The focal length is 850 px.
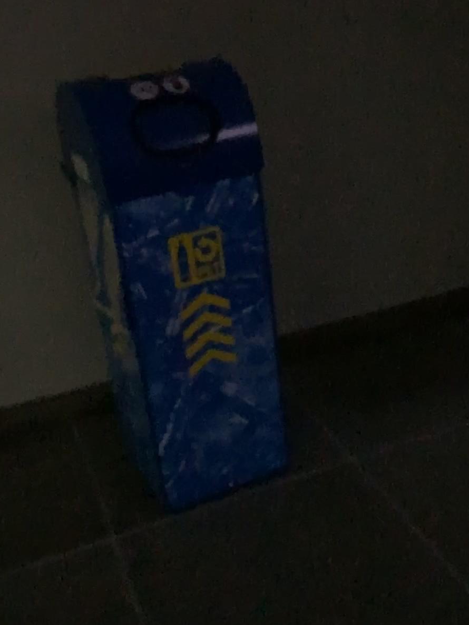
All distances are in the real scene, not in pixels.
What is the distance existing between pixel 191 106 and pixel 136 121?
135 mm

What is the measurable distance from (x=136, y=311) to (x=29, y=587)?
0.70 meters

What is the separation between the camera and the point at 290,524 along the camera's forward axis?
2.11 metres

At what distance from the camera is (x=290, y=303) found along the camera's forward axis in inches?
114

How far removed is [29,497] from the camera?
2.35 m

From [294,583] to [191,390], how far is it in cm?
52

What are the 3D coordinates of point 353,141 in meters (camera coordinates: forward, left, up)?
(2.75, -0.39, 0.56)

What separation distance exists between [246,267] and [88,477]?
0.81m

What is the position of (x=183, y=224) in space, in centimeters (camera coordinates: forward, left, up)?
(193, 12, 20)

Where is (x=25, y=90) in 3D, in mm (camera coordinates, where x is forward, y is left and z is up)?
(2367, 577, 614)

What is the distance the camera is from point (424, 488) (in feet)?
7.12

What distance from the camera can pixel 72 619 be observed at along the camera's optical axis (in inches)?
74.9

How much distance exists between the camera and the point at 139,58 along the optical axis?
7.94ft

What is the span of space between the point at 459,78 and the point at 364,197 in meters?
0.50

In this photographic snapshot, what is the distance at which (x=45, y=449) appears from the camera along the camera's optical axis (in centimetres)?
256

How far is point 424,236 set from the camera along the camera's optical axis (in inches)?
117

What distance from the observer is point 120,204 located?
6.07ft

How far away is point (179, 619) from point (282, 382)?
39.8 inches
